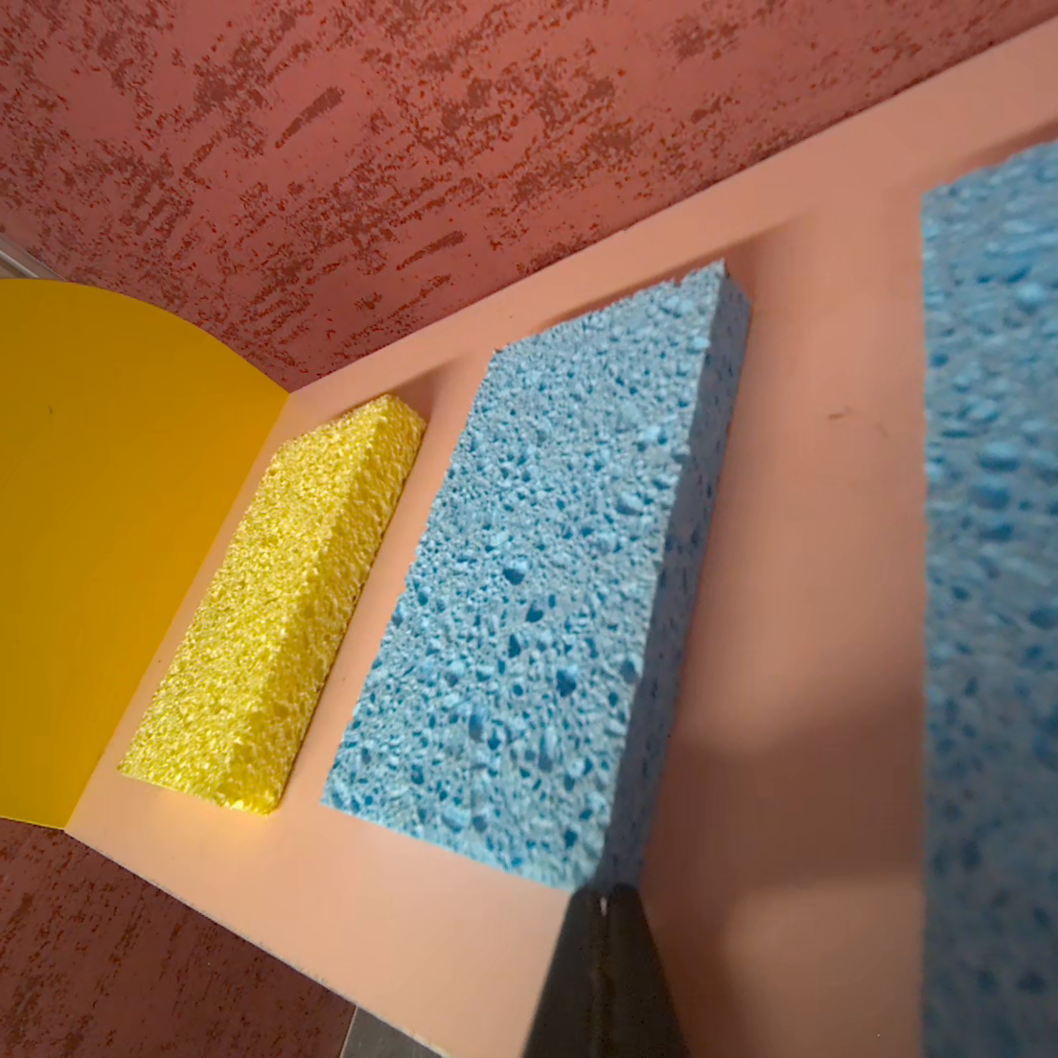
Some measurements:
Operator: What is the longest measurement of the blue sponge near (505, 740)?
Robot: Around 4.6 in long.
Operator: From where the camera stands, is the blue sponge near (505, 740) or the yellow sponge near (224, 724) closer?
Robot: Should be the blue sponge.
